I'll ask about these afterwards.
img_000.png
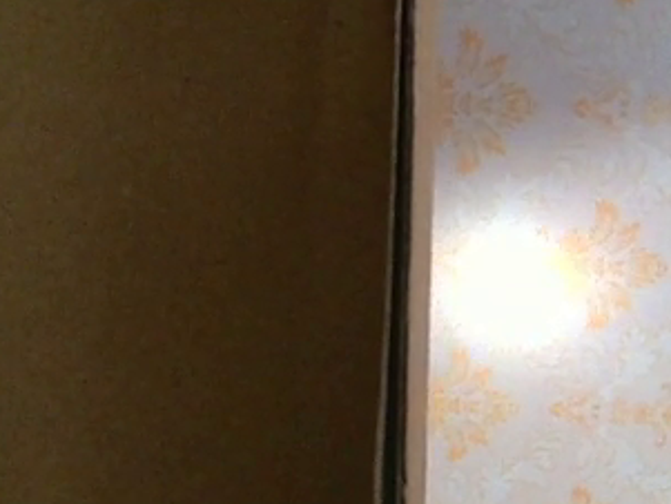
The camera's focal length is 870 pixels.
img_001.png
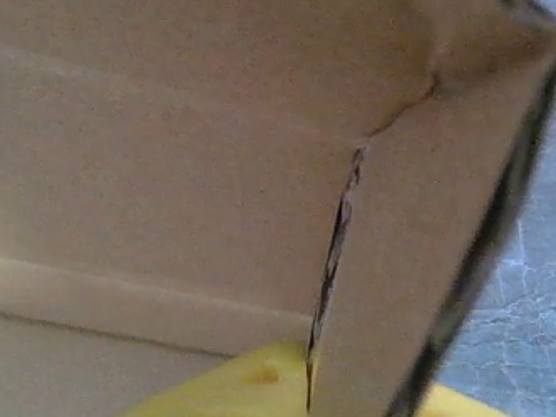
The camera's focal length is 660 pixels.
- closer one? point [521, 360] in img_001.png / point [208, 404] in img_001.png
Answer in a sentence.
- Point [208, 404] in img_001.png is the nearer one.
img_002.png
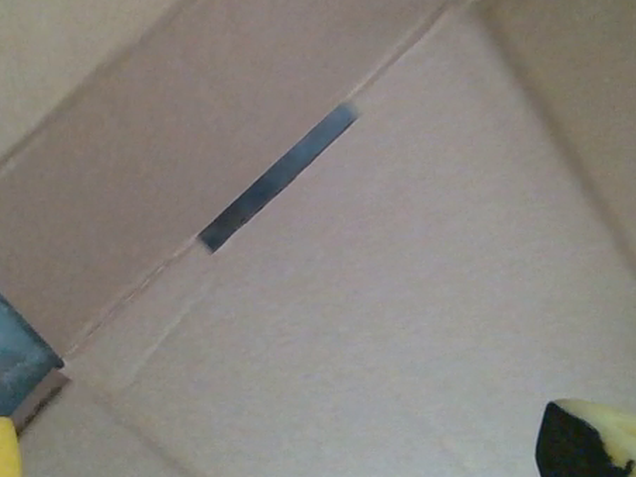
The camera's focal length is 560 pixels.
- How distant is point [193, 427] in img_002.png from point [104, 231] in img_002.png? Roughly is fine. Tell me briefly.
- Somewhere around 3 in.
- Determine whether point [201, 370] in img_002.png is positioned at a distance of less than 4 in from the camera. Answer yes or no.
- No
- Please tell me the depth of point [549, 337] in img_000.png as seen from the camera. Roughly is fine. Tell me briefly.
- Somewhere near 15 in.
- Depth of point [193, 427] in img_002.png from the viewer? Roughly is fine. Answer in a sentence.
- Point [193, 427] in img_002.png sits about 7 in away.
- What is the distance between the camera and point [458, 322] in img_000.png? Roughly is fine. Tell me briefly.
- About 16 in.
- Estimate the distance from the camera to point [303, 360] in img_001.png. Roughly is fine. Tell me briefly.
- Depth: 3 in.
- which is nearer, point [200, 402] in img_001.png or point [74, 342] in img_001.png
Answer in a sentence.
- Point [200, 402] in img_001.png is the nearer one.
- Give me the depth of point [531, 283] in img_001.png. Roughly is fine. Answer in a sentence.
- Point [531, 283] in img_001.png sits about 11 in away.
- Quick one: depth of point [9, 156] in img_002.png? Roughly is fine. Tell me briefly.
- Looks like 6 in.
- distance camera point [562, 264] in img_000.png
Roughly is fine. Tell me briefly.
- Somewhere near 15 in.
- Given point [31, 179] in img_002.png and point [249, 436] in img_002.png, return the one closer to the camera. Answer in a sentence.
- Point [31, 179] in img_002.png is the nearer one.
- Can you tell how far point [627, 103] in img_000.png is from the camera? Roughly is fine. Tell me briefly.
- Looks like 14 in.
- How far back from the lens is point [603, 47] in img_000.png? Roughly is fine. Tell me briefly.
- 14 in, roughly.
